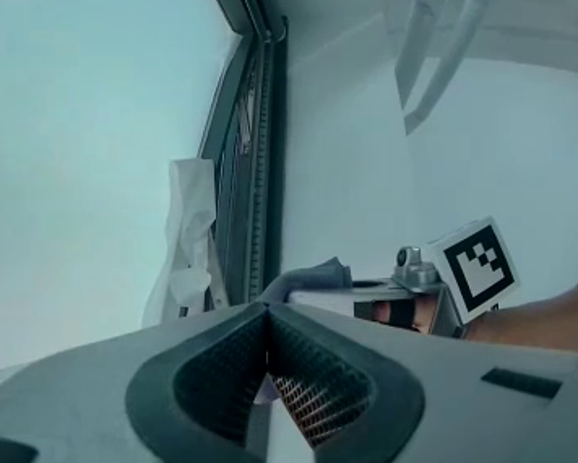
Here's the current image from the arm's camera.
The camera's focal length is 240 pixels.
the spot at pixel x=181, y=216/the spot at pixel x=224, y=278 farther from lens: The spot at pixel x=224, y=278
the spot at pixel x=466, y=270/the spot at pixel x=286, y=20 farther from lens: The spot at pixel x=286, y=20
the spot at pixel x=408, y=252/the spot at pixel x=349, y=255 farther from lens: The spot at pixel x=349, y=255
range to the spot at pixel x=320, y=346: 80 mm
the spot at pixel x=349, y=255 distance from the spot at pixel x=181, y=216: 318 mm
